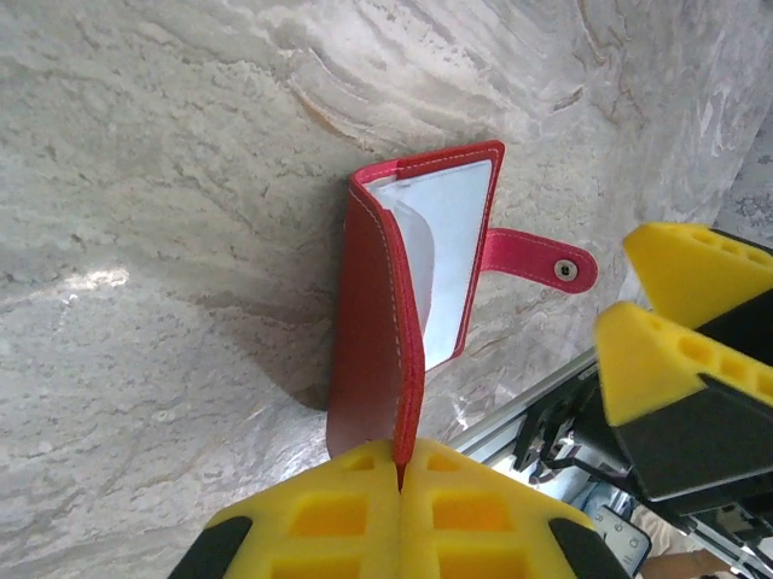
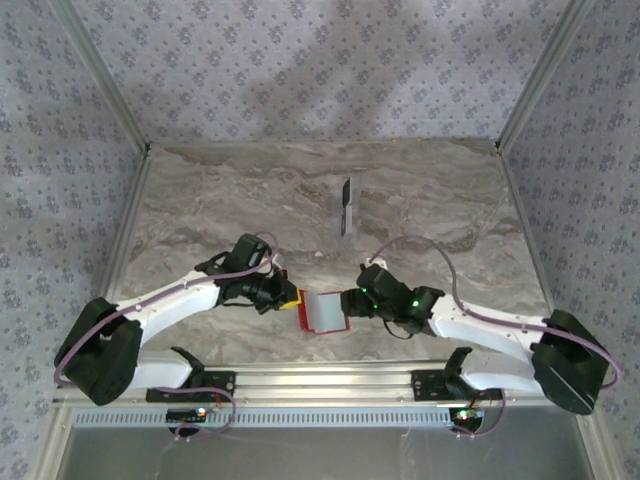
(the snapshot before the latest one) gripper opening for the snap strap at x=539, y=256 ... 20 mm
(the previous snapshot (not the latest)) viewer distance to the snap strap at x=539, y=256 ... 201 mm
